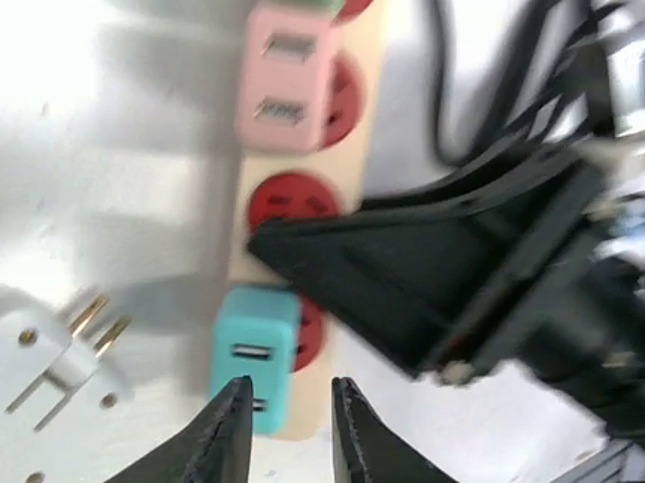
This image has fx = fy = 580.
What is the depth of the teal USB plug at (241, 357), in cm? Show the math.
Actual size ≈ 2.6 cm
Endpoints: (213, 354), (293, 365)
Apparent size = √((293 − 213)² + (365 − 354)²) = 81 px
Depth = focal length × actual size / apparent size = 580 × 2.6 / 81 = 18.6 cm
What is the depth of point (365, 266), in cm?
21.3
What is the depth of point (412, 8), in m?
0.276
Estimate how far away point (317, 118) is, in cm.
18.8
